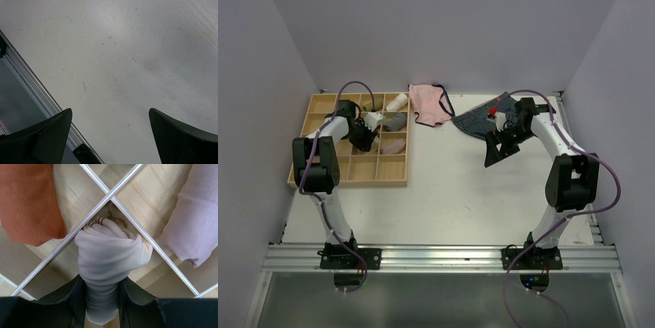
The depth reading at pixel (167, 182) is 12 cm.
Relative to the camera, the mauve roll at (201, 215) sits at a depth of 9 cm.
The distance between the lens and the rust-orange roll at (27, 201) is 9 cm.
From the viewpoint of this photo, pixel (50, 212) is 11 cm away.
